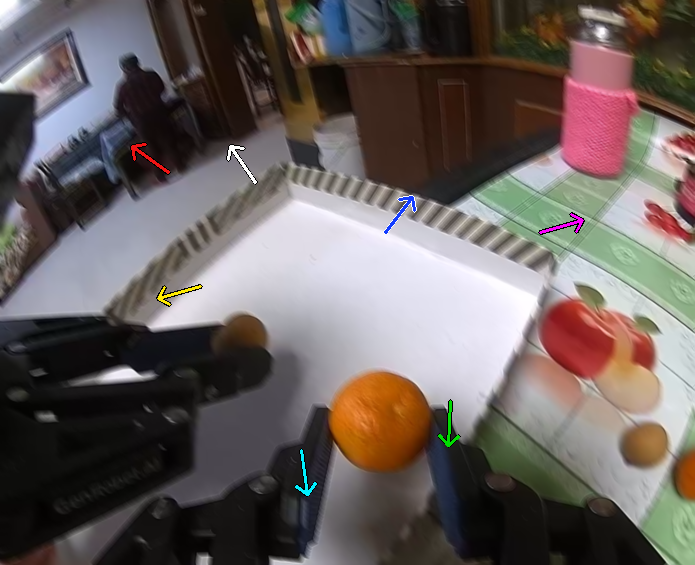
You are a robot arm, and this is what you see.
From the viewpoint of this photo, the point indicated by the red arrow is 2835 millimetres away.
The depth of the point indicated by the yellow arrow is 226 millimetres.
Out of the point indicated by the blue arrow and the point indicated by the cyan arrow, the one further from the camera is the point indicated by the blue arrow.
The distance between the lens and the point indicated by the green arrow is 87 millimetres.
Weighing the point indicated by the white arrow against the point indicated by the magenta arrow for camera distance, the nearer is the point indicated by the magenta arrow.
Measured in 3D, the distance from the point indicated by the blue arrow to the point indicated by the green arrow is 169 millimetres.
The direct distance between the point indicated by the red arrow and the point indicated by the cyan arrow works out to 3804 millimetres.
